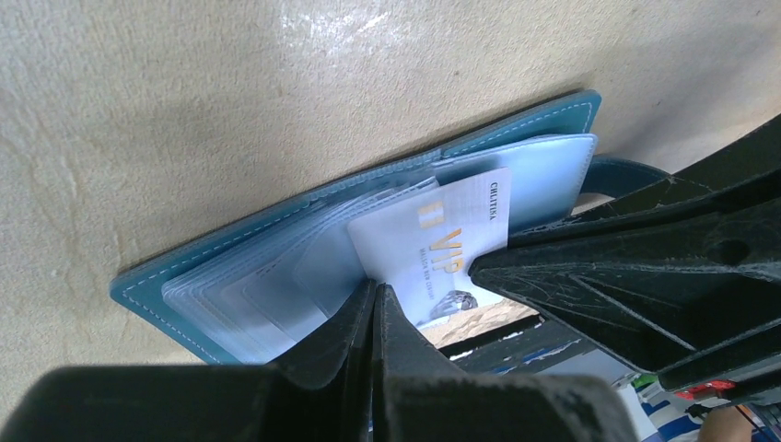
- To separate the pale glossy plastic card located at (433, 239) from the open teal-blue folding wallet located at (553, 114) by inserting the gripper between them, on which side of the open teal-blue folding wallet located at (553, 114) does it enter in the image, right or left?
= left
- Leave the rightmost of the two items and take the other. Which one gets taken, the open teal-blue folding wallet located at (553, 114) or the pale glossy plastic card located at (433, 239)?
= the pale glossy plastic card
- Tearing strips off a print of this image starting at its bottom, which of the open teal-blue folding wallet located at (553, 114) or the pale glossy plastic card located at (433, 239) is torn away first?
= the pale glossy plastic card
